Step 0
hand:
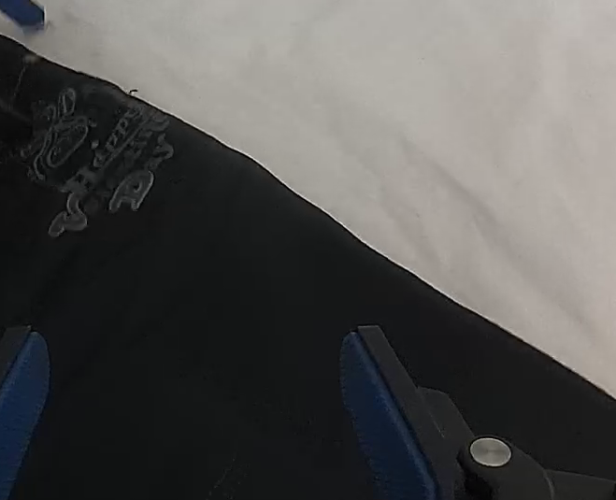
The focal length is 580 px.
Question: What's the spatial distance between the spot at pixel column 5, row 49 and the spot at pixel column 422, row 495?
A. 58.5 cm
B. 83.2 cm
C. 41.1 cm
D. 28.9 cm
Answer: D. 28.9 cm

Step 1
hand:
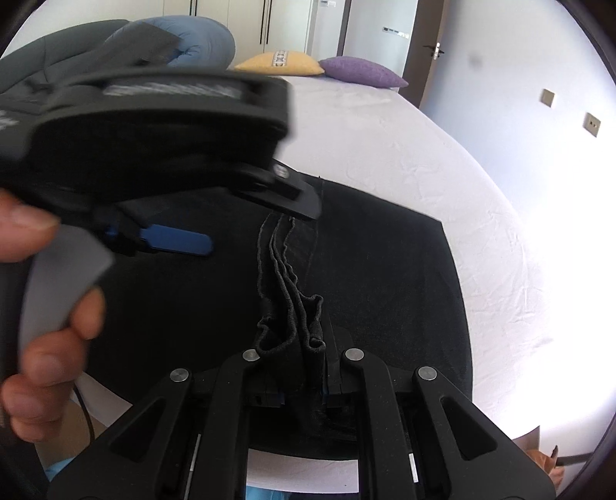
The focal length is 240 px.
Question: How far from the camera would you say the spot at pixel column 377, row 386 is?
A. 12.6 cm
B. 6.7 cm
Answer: B. 6.7 cm

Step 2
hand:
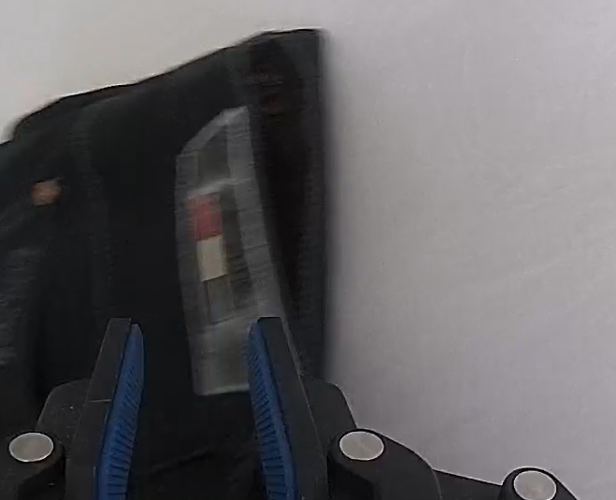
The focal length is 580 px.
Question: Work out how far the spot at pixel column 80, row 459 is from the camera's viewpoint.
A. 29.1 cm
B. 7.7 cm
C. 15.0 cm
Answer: B. 7.7 cm

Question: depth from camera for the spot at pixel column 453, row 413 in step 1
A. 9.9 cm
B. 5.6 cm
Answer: B. 5.6 cm

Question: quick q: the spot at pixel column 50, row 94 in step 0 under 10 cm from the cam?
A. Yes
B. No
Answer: B. No

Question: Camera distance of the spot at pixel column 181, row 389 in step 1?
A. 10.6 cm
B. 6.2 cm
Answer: B. 6.2 cm

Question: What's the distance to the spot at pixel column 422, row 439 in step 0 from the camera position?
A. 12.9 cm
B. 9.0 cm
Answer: B. 9.0 cm

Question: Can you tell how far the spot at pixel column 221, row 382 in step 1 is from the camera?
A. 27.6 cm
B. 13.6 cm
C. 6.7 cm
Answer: C. 6.7 cm

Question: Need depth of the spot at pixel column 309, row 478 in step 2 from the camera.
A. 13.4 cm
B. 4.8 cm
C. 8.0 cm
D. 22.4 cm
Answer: C. 8.0 cm

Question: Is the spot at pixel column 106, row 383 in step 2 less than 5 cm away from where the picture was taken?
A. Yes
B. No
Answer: B. No

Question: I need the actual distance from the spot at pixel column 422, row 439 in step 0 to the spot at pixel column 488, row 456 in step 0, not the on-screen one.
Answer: 1.1 cm

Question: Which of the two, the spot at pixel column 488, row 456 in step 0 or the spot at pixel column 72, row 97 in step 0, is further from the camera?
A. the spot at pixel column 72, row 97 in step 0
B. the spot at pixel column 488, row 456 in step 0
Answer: A. the spot at pixel column 72, row 97 in step 0

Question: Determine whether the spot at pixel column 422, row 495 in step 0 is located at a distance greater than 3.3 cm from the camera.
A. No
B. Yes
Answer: B. Yes

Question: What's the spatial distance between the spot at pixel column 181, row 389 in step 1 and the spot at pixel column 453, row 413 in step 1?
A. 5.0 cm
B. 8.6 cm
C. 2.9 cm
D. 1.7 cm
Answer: B. 8.6 cm

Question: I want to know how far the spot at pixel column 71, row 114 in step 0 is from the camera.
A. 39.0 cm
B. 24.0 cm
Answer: B. 24.0 cm

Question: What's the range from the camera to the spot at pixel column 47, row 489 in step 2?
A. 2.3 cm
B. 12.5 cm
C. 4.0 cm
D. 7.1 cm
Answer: D. 7.1 cm

